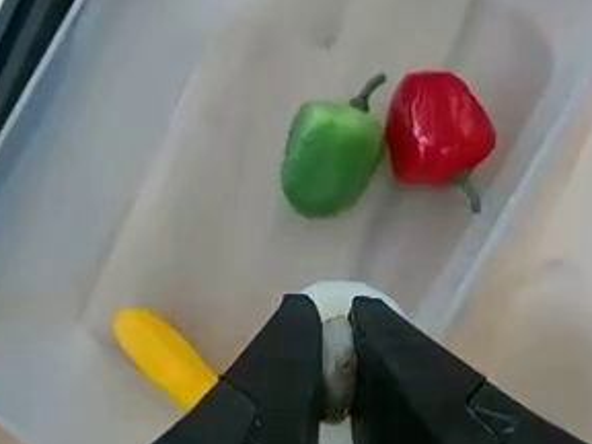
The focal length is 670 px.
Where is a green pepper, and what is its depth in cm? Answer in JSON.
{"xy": [327, 167], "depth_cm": 19.8}
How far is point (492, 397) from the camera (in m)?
0.071
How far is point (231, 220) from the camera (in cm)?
22.9
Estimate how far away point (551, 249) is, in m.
0.204
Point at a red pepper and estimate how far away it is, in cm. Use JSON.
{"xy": [436, 126], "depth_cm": 19.1}
